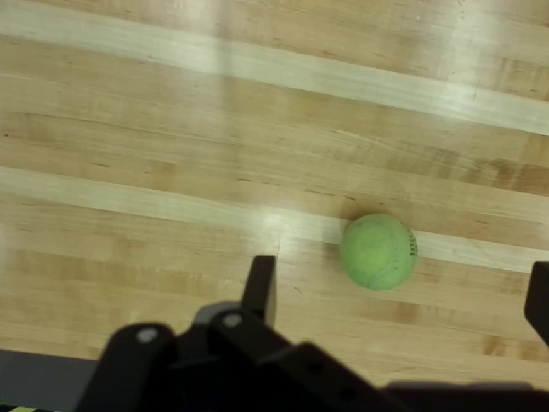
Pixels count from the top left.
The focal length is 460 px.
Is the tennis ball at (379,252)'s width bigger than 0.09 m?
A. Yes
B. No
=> B.
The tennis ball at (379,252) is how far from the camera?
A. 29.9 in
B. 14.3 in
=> B.
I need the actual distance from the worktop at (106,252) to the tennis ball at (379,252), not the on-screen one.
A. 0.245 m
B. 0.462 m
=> A.
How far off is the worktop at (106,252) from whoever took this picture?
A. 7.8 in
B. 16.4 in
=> B.
